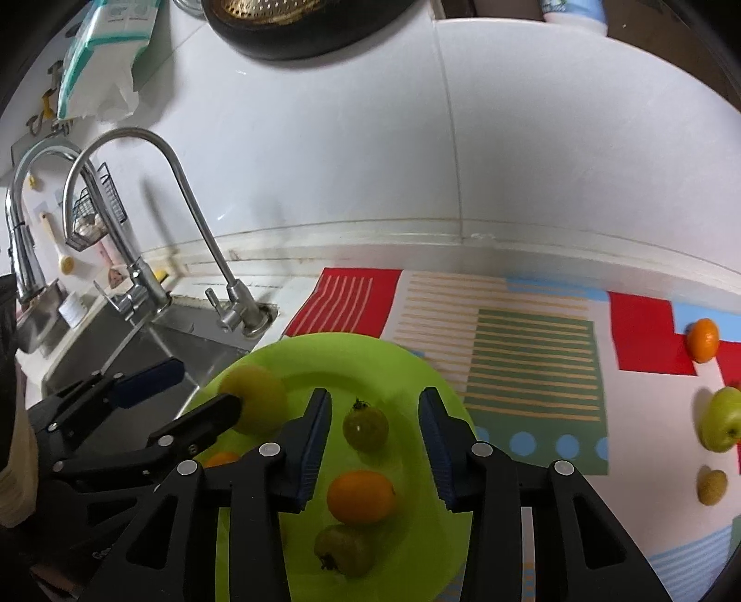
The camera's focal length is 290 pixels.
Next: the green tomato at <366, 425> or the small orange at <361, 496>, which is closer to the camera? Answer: the small orange
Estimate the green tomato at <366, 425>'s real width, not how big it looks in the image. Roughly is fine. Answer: about 0.03 m
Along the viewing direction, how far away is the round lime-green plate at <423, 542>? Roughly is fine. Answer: about 0.11 m
